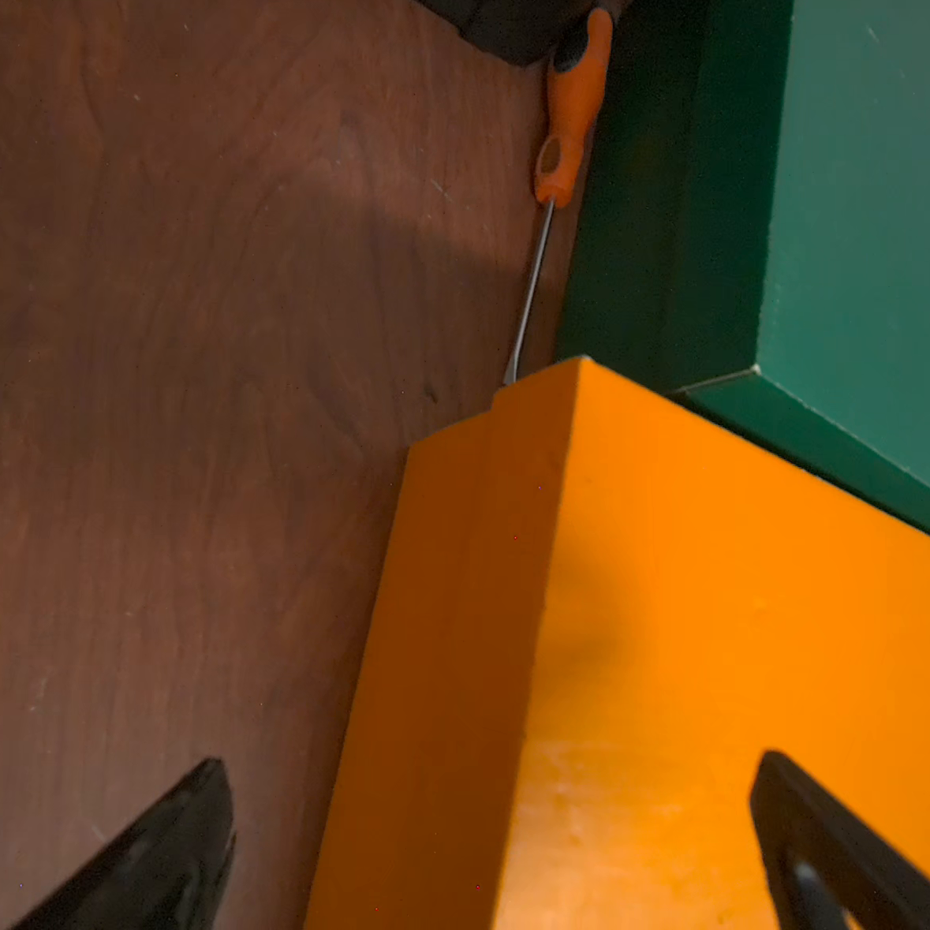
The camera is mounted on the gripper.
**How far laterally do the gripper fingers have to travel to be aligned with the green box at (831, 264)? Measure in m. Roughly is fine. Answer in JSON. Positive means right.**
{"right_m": 0.11}

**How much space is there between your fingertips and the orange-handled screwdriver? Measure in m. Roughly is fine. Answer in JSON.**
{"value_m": 0.29}

